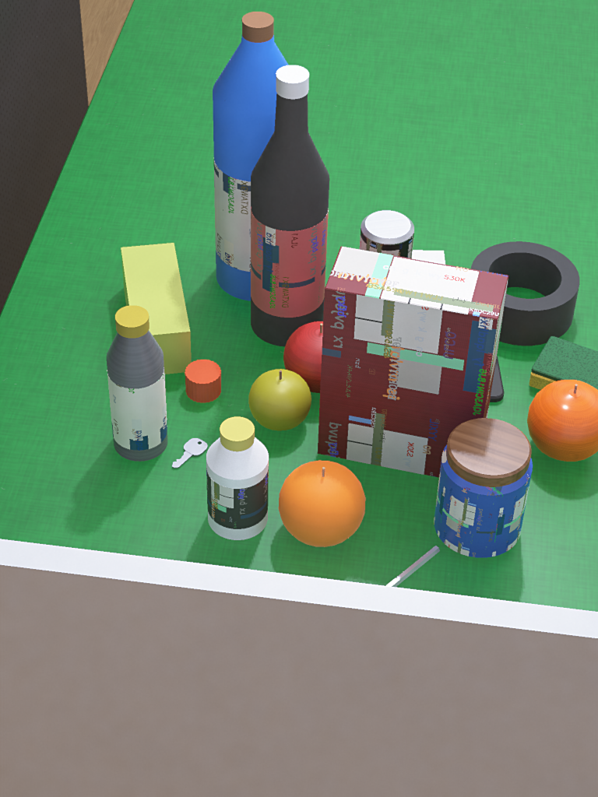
The block at 160,299 sits 1.56 m from the camera.
In the comparison between the jar at 483,487 and the surface at 209,120, the closer to the camera is the jar at 483,487.
The bottle at 136,387 lies at roughly 1.41 m from the camera.
The real-world distance between the bottle at 136,387 and the surface at 209,120 is approximately 0.58 m.
The direct distance between the jar at 483,487 and the block at 160,299 works out to 0.42 m.
Taking depth into account, the surface at 102,421 and the surface at 456,396 are 0.36 m apart.
The camera is separated from the surface at 592,59 by 2.01 m.
The scene depth at the surface at 102,421 is 1.51 m.
